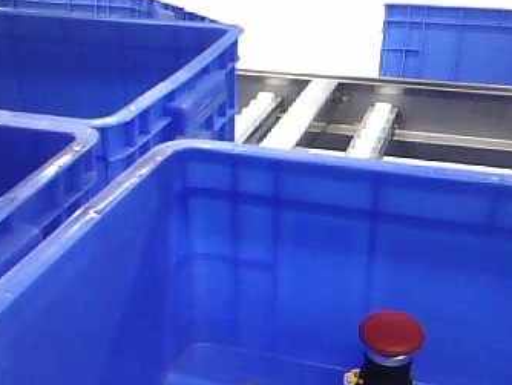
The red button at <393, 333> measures 3.7 centimeters across.
